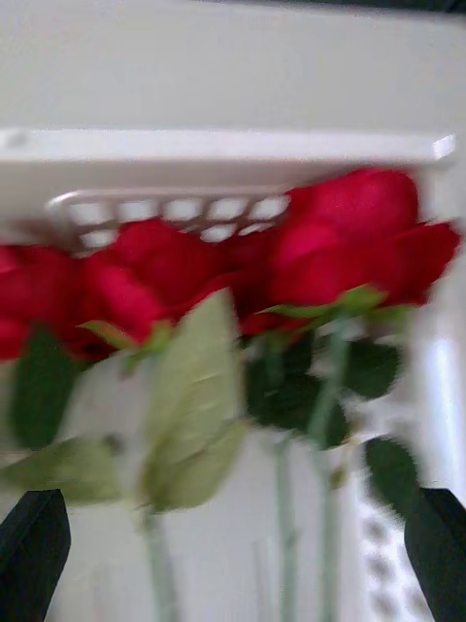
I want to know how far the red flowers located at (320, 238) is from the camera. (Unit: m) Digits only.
0.176
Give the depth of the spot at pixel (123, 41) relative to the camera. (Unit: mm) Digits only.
288
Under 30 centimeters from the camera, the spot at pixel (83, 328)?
yep
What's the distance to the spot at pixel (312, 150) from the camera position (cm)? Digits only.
18.4
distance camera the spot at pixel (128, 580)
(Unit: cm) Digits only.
25.1
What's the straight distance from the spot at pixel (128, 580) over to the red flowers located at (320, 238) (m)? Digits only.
0.250
